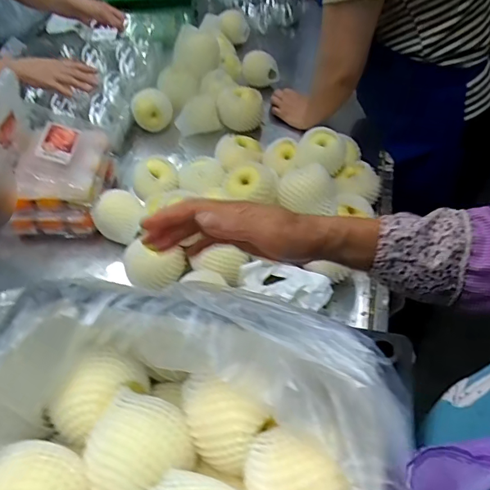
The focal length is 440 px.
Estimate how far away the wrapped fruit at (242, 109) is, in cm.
106.0
